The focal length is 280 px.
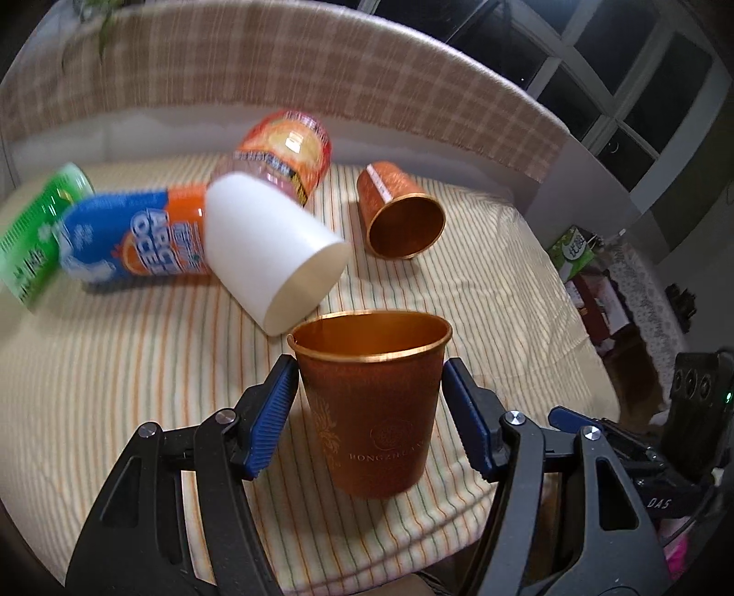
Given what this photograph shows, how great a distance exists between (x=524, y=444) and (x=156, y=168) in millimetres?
378

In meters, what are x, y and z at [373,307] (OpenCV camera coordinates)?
(0.005, 0.014, 0.224)

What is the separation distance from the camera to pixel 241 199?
0.150 meters

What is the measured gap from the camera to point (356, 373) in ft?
0.303

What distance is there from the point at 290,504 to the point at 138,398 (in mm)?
113

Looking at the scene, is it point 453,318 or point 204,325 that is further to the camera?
point 453,318

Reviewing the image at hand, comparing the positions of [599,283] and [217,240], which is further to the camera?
[599,283]

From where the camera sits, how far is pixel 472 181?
0.434m

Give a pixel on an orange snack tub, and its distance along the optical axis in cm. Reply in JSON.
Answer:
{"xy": [289, 147], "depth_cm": 18.4}

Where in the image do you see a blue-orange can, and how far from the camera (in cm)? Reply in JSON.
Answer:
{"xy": [138, 239], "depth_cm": 13.0}

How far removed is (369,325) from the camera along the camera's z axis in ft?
0.487

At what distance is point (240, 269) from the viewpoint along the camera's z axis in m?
0.146

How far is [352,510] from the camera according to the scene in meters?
0.133

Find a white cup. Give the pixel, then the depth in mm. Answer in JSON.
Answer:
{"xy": [275, 248], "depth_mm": 139}

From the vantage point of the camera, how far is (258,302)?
0.144 metres

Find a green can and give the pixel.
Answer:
(32, 239)

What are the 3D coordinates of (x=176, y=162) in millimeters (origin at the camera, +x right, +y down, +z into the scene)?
(-220, -148, 246)

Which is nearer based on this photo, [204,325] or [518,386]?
[204,325]

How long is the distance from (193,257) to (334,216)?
0.492 ft

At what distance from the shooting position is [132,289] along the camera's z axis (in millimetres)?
156

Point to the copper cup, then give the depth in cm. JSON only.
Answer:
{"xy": [372, 404], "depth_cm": 9.5}

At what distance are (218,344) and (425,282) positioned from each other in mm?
185
